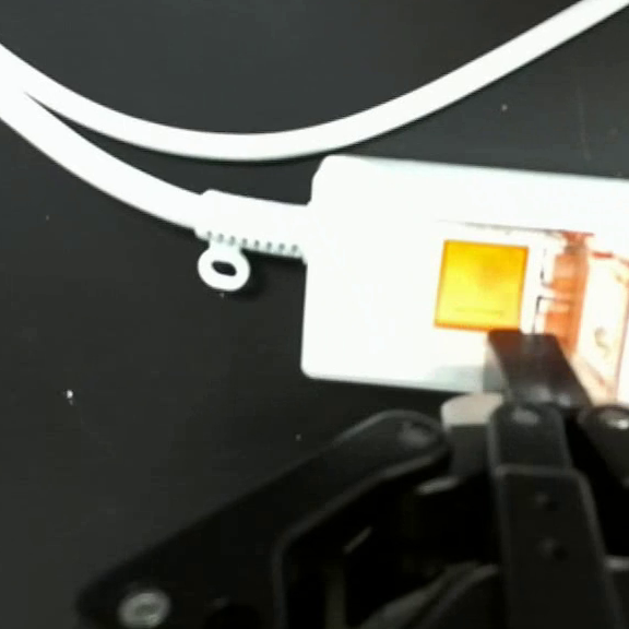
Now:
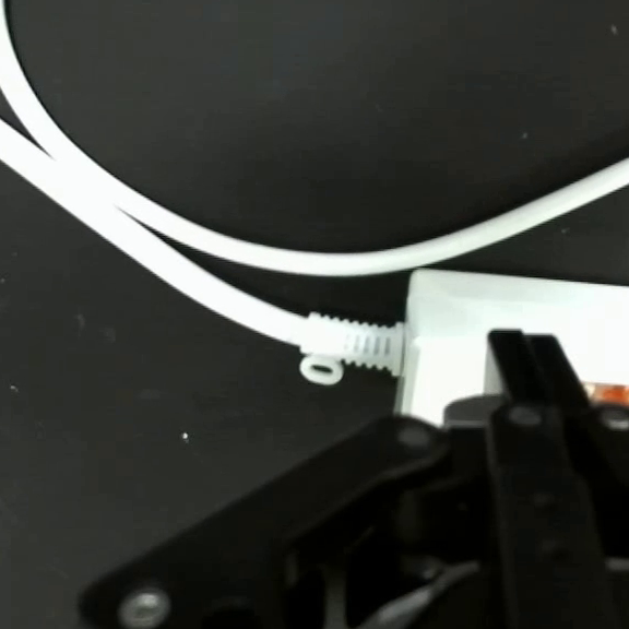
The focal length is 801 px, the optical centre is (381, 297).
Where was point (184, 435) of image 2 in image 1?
[68, 393]
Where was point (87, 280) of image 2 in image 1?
out of view
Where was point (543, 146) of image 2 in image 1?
[473, 0]
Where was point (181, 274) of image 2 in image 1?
[69, 162]
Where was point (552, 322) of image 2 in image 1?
[493, 200]
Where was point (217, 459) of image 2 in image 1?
[108, 426]
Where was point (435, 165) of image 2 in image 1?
[354, 25]
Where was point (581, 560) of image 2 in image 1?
on the gripper
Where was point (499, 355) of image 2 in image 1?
on the gripper
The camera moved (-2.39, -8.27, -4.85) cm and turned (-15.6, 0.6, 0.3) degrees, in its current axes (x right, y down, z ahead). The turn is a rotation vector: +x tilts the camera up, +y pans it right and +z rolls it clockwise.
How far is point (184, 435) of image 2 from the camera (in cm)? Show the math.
In image 1: (68, 393)
Lens distortion: small
With the camera's turn undone = (68, 393) rotated by (15.6, -0.6, -0.3) degrees = (57, 175)
Parallax in y = 175 - 435 = -260 px
Pixels from centre = 175 - 297 = -122 px
Depth = (focal length * move down - pixels from centre * move ahead) / parallax = (801 * (-8.27) - (-122) * (-4.85)) / (-260) = (-6624.27 - 591.7) / (-260) = -7215.97 / (-260) = 27.8 cm
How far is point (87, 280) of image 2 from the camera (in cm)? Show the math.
In image 1: out of view, so can't triangulate
Estimated depth ~ 24.6 cm
